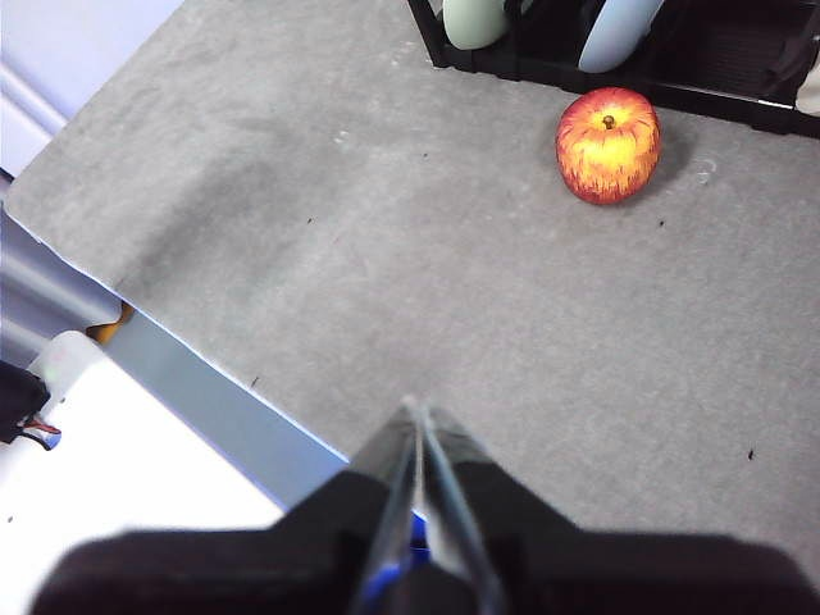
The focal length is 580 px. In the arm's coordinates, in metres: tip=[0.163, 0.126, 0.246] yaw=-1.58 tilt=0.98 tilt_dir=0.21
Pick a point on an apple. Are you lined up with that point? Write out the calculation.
Apple: pixel (607, 140)
Where the gripper would land if it went straight down: (546, 576)
Offset right in the picture ~ 0.076 m
Offset up in the picture ~ 0.246 m
Picture right, in the arm's axes = (cos(yaw), sin(yaw)) = (cos(-1.58), sin(-1.58)) = (-0.009, -1.000)
Picture up, in the arm's axes = (-sin(yaw), cos(yaw)) = (1.000, -0.009)
Move = offset right * picture right + offset up * picture up = 0.076 * (-0.009, -1.000) + 0.246 * (1.000, -0.009) = (0.245, -0.078) m
Target = tip + move = (0.163, 0.126) + (0.245, -0.078) = (0.408, 0.048) m
Length of the move = sqrt(0.245**2 + (-0.078)**2) = 0.257 m
Lined up (within 0.02 m)? 0.257 >= 0.02, so no
